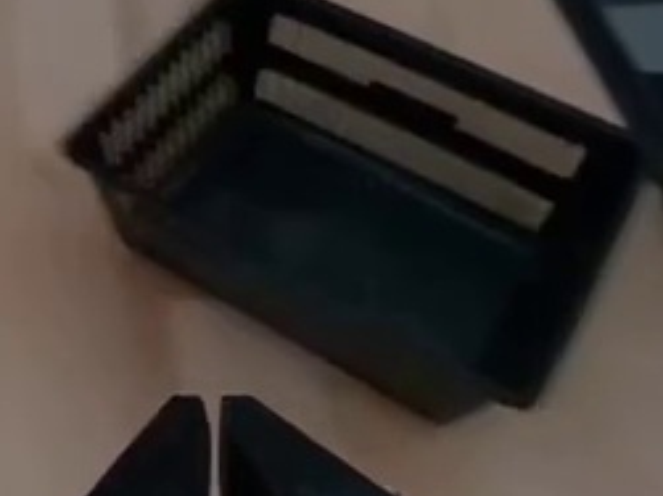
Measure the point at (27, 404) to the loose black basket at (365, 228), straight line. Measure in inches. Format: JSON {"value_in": 5.5}
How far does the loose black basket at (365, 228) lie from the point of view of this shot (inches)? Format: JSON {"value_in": 12.9}
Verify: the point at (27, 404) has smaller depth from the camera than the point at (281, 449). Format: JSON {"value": false}
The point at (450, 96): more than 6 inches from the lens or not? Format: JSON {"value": true}
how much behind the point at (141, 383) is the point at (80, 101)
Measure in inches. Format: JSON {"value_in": 2.7}
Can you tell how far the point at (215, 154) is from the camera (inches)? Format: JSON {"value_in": 13.2}
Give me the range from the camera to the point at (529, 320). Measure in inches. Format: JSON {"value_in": 11.6}
